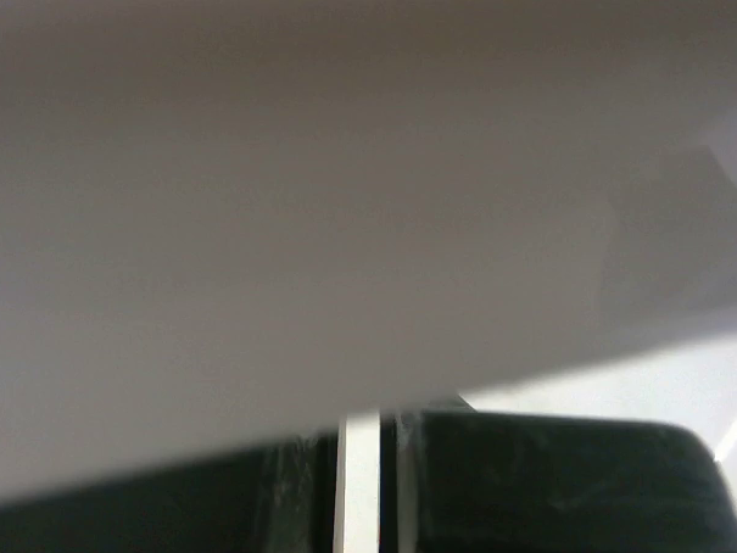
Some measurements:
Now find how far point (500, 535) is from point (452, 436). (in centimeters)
~0.7 centimeters.
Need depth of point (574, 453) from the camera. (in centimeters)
~3.3 centimeters.
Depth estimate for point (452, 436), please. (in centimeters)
~3.4 centimeters.
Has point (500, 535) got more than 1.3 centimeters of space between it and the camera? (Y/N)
Y.
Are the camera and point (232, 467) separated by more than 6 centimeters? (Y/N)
N.
